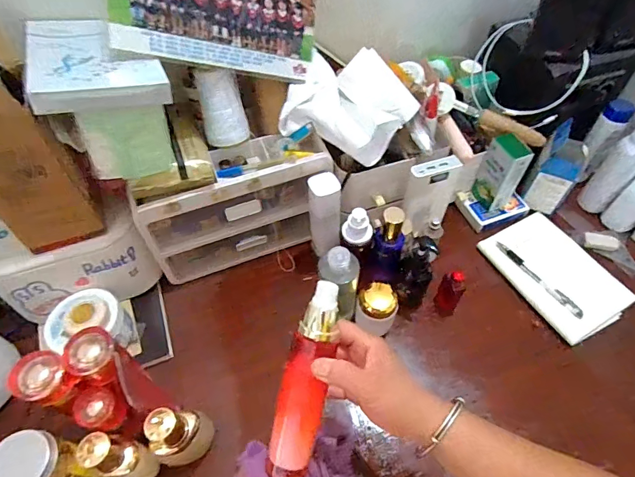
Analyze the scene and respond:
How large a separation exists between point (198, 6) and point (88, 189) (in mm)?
246

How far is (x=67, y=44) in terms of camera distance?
0.455 m

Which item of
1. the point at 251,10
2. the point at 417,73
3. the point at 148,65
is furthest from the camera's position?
the point at 417,73

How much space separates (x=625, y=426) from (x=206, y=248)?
628 mm

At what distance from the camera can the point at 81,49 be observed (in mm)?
450

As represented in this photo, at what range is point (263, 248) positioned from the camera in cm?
66.3

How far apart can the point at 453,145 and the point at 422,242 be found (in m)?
0.188

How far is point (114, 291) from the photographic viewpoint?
1.947 ft

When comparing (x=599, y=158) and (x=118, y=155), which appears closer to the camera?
(x=118, y=155)

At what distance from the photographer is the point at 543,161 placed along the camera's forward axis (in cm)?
66.1

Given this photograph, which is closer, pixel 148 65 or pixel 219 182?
pixel 148 65

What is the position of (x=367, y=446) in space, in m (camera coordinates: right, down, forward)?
(0.061, 0.254, 0.505)

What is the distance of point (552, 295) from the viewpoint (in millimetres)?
616

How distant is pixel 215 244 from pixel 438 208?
13.83 inches

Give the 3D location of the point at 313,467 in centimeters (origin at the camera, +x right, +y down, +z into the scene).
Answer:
(-0.4, 22.9, 41.3)

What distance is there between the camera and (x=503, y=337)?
62.3cm

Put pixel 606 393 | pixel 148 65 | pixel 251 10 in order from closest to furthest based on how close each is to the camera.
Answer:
1. pixel 148 65
2. pixel 251 10
3. pixel 606 393

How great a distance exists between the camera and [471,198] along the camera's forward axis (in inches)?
28.01

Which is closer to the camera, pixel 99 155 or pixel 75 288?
pixel 99 155

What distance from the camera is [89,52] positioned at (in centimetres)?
44.8

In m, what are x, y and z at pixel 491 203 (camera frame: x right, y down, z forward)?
(0.293, -0.059, 0.694)

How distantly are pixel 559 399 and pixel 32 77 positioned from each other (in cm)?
74.1

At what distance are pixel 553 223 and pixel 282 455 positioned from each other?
1.929 feet
